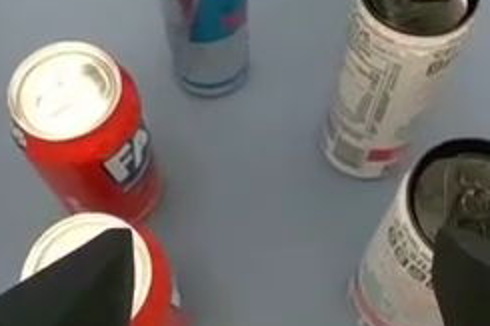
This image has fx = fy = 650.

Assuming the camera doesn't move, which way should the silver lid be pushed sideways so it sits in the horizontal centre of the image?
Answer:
Right
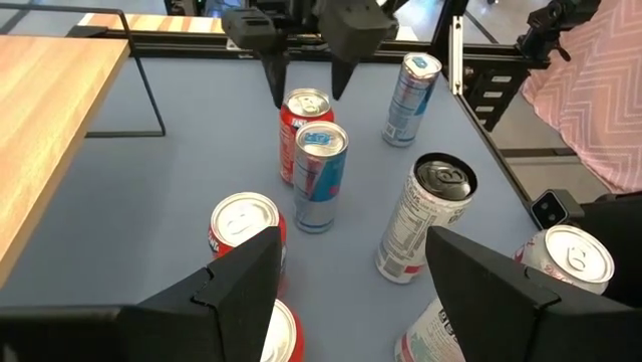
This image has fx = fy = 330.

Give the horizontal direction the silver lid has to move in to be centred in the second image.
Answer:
Left
